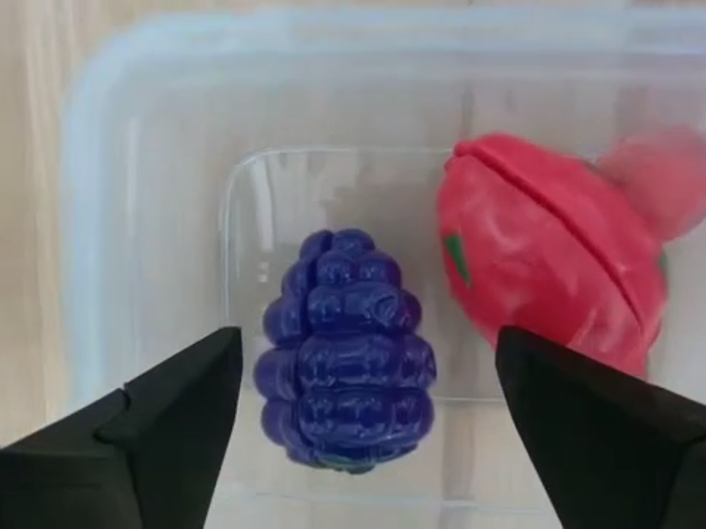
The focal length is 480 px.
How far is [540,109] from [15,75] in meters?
0.168

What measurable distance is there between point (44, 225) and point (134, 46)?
66 millimetres

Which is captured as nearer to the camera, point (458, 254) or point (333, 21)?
point (458, 254)

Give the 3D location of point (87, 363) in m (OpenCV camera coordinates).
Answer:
(-0.092, 0.034, 0.160)

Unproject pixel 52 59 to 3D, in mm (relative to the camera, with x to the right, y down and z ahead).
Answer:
(-98, -67, 149)

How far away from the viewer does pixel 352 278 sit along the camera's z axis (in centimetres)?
12.1

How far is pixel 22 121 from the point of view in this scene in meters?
0.151

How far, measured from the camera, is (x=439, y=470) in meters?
0.161

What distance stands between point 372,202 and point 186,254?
2.51 inches

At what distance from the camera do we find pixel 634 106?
147mm

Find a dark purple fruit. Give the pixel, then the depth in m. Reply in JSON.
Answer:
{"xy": [346, 350], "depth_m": 0.114}

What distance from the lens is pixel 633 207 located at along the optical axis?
0.116 m

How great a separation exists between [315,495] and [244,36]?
154mm

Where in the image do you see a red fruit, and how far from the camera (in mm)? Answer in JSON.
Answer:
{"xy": [540, 252], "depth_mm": 109}

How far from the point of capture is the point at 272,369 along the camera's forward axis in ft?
0.395

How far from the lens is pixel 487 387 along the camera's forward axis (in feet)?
0.517

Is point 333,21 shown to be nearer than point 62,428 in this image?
No

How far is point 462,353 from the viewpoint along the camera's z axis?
156mm

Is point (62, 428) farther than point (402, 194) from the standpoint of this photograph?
No
